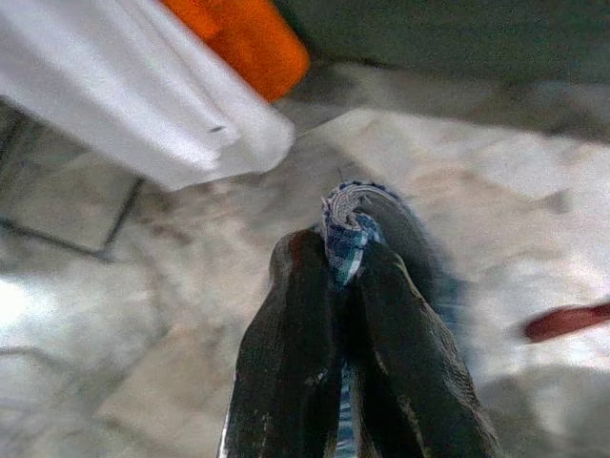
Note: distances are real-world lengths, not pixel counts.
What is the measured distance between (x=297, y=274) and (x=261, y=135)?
2.459 feet

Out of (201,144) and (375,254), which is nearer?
(375,254)

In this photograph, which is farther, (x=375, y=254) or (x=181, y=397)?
(x=181, y=397)

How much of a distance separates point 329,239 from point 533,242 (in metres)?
0.775

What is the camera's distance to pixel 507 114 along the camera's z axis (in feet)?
2.767

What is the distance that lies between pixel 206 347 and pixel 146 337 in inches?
7.32

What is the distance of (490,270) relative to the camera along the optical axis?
2.423 ft

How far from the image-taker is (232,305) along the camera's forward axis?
2.977 ft

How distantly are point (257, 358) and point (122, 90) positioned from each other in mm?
628

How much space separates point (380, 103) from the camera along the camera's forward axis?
915 mm

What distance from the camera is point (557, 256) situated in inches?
27.75

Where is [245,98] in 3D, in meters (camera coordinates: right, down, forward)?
(-0.114, -0.233, 0.707)

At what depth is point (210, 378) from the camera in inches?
34.53

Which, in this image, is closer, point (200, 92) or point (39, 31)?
point (39, 31)

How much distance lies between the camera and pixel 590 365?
0.617 meters

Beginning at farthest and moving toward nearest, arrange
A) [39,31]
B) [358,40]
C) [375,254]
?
[358,40] > [39,31] > [375,254]

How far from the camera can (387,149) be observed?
0.879 meters

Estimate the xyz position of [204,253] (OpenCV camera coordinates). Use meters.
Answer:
(-0.261, 0.063, 0.984)

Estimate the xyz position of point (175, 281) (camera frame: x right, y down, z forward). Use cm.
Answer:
(-33.7, 13.6, 99.4)

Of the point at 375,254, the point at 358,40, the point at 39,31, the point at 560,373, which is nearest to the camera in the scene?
the point at 375,254

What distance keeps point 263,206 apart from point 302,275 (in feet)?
2.918

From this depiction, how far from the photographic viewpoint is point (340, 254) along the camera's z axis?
0.256 ft

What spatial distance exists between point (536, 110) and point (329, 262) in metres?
0.936
